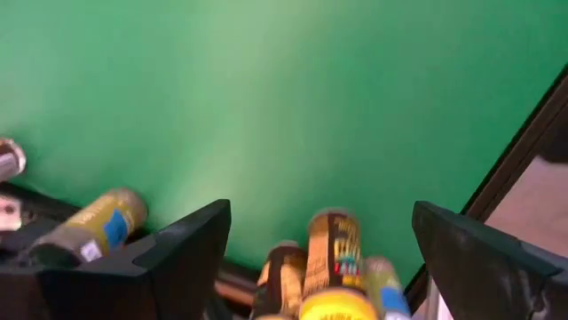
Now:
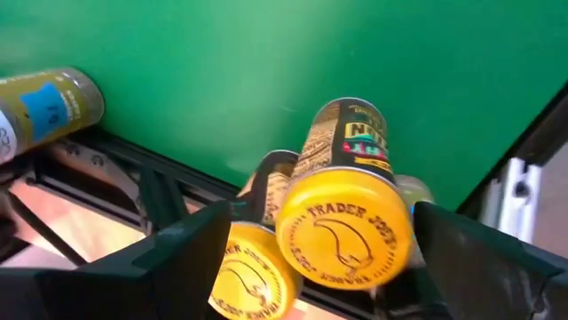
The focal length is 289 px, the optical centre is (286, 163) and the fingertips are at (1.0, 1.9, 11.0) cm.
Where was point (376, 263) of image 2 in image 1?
out of view
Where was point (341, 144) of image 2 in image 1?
[333, 265]
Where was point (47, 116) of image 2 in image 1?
[117, 236]
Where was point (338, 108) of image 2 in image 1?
[327, 223]
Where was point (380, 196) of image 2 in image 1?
[361, 315]
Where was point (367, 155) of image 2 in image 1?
[350, 274]
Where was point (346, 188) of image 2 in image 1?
[340, 308]
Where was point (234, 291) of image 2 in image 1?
out of view
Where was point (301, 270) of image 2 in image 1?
out of view
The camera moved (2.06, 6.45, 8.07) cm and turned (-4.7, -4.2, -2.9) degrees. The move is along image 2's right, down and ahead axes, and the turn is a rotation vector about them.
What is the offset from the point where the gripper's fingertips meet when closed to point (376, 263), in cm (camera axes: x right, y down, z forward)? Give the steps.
Same point in image 1: out of view, so can't triangulate
Depth ≈ 9.7 cm
Right of the camera = (x − centre x) × depth ÷ focal length = (376 − 286) × 9.7 ÷ 289 = 3.0 cm
Down from the camera = (y − centre y) × depth ÷ focal length = (263 − 163) × 9.7 ÷ 289 = 3.4 cm
From the fingertips = (right, down, depth) − fingertips = (3.0, 3.4, 9.7) − (1.0, 1.9, 11.0) = (2.0, 1.5, -1.3) cm
Between the fingers? maybe
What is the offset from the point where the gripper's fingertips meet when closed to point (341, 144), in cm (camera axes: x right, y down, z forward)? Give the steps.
Same point in image 1: (333, 265)
Lens distortion: small
Corrected for the turn = (333, 265) rotated by (4.7, 4.2, 2.9) degrees = (349, 243)
Parallax in y = 243 − 144 = 99 px
Pixels from centre = 243 − 163 = 80 px
Depth = (focal length × move down − pixels from centre × move ahead) ÷ parallax = (289 × 6.45 − 80 × 8.07) ÷ 99 = (1864.05 − 645.6) ÷ 99 = 1218.45 ÷ 99 = 12.3 cm
Right of the camera = (x − centre x) × depth ÷ focal length = (341 − 286) × 12.3 ÷ 289 = 2.3 cm
Down from the camera = (y − centre y) × depth ÷ focal length = (144 − 163) × 12.3 ÷ 289 = -0.8 cm
From the fingertips = (right, down, depth) − fingertips = (2.3, -0.8, 12.3) − (1.0, 1.9, 11.0) = (1.3, -2.7, 1.3) cm
Between the fingers? no
